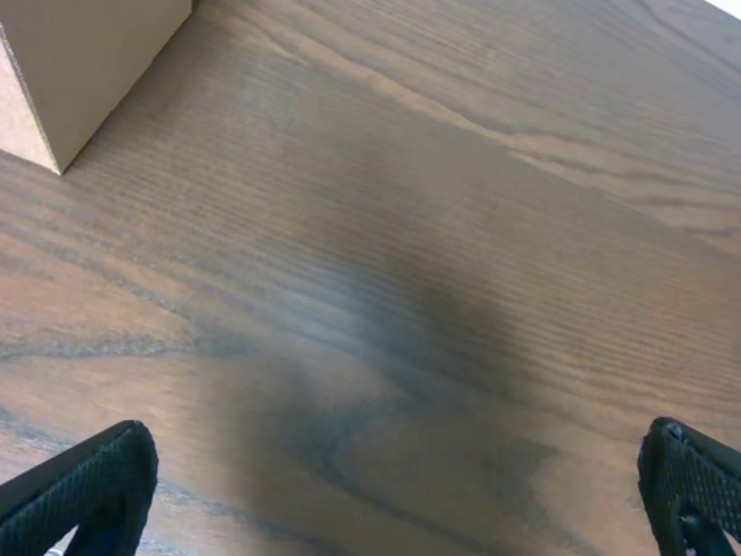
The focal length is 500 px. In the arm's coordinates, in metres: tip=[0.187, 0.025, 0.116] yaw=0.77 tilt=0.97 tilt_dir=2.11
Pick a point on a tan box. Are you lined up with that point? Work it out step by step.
Tan box: at (23, 67)
Where the gripper would land if it went straight down: (291, 507)
Error right in the picture ≈ -0.119 m
Error up in the picture ≈ 0.137 m
Picture right, in the arm's axes = (cos(yaw), sin(yaw)) = (cos(0.77), sin(0.77)) = (0.718, 0.696)
Picture up, in the arm's axes = (-sin(yaw), cos(yaw)) = (-0.696, 0.718)
Move = error right · picture right + error up · picture up = -0.119 · (0.718, 0.696) + 0.137 · (-0.696, 0.718) = (-0.181, 0.016) m
Goal = tip + move = (0.187, 0.025) + (-0.181, 0.016) = (0.006, 0.041) m
Length of the move = √((-0.181)² + 0.016²) = 0.182 m
Lined up (within 0.02 m)? 0.182 ≥ 0.02, so no
